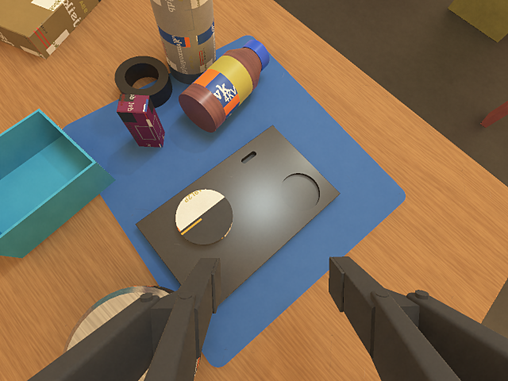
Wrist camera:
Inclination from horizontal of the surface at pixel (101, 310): 2 degrees
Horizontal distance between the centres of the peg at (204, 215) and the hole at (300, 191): 0.089 m
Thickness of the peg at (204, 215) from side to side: 0.047 m
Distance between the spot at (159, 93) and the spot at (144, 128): 0.053 m
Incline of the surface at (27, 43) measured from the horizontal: 90 degrees
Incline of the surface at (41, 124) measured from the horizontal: 90 degrees
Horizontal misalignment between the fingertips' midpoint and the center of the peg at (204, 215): 0.068 m
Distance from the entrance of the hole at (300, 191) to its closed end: 0.003 m
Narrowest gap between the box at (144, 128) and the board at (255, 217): 0.050 m
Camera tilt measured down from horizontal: 70 degrees
